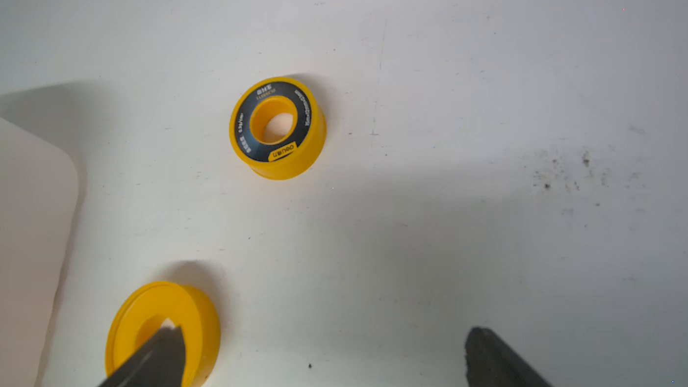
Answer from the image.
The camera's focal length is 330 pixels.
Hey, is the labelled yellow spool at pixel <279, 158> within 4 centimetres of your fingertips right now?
no
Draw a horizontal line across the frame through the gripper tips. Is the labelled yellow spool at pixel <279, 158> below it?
no
